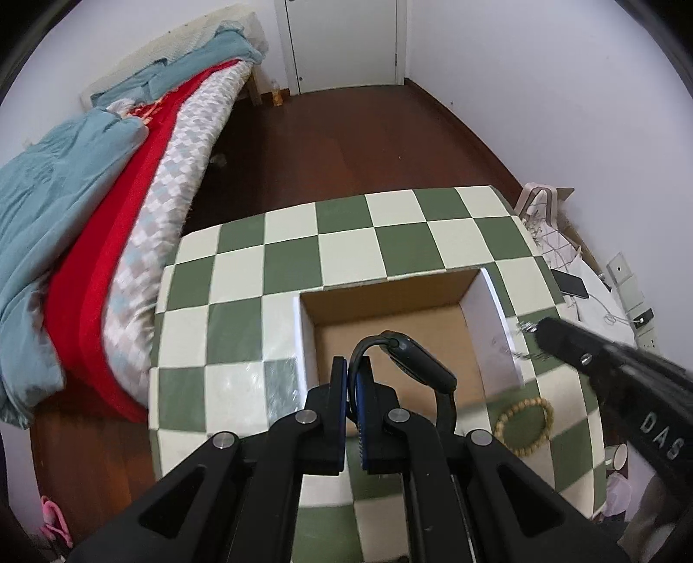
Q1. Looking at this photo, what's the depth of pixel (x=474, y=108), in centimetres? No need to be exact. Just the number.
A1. 104

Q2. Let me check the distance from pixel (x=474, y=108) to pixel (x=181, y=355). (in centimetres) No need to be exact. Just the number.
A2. 157

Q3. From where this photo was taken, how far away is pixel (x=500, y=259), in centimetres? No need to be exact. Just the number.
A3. 32

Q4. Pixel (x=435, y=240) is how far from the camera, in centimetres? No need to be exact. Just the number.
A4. 34

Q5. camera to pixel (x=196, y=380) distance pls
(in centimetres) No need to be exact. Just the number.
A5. 26

